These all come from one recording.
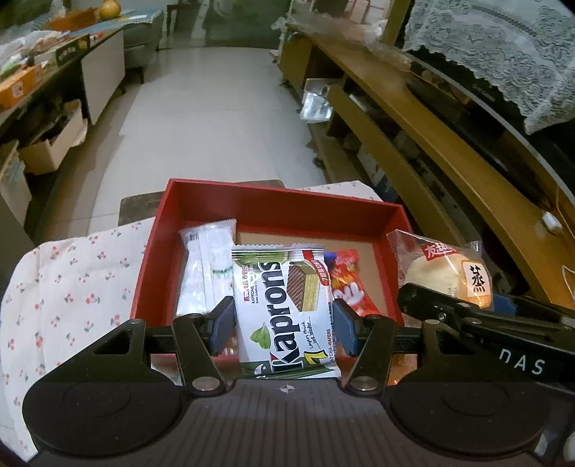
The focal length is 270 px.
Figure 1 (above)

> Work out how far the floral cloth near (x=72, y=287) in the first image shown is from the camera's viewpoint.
23.0 centimeters
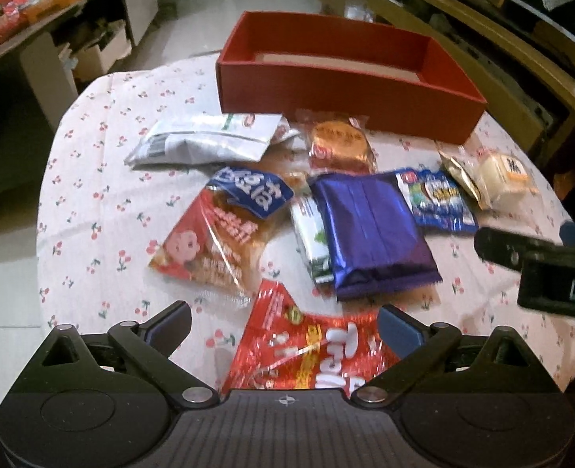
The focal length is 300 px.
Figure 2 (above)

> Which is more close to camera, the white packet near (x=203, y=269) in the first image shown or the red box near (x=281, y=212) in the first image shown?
The white packet
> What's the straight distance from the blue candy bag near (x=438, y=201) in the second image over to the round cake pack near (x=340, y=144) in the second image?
9.8 centimeters
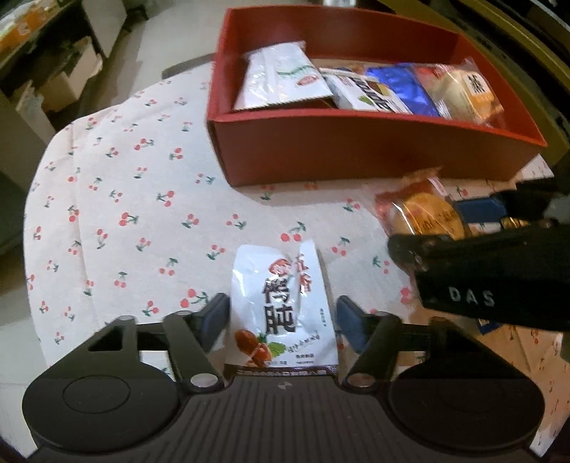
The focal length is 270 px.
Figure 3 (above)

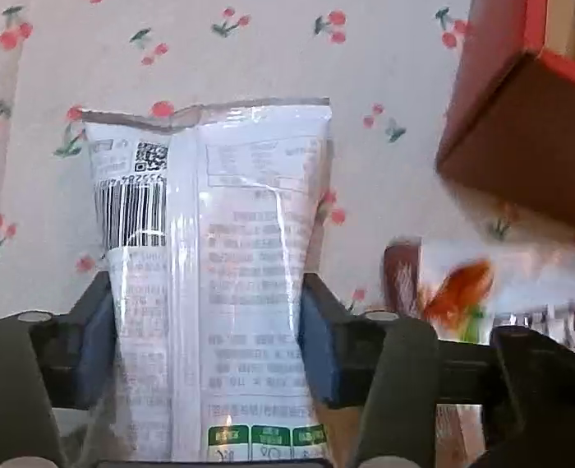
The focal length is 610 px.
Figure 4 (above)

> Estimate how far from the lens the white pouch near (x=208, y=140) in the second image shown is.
22.5 centimeters
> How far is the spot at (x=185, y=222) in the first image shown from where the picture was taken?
31.3 centimeters
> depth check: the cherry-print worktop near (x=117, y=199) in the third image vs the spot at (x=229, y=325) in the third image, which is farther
The cherry-print worktop near (x=117, y=199) in the third image
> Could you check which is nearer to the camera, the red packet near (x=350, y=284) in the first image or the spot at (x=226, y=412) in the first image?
The spot at (x=226, y=412) in the first image
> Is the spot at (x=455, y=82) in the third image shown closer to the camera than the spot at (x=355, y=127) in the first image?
Yes
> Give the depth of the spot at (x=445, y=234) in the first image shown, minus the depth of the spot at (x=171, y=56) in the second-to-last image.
-34.4 centimeters
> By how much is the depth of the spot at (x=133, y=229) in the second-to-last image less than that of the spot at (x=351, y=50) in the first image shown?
57.5 centimeters
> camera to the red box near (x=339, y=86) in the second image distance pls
25.0 centimeters
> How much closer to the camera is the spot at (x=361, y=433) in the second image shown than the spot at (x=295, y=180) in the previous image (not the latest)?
14.0 centimeters
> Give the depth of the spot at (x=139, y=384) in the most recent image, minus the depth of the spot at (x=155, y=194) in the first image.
-24.8 centimeters
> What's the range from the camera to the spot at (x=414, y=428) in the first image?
4.1 centimeters
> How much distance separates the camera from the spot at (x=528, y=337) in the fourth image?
9.9 centimeters
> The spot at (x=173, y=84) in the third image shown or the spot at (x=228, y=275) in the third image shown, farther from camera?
The spot at (x=173, y=84) in the third image shown
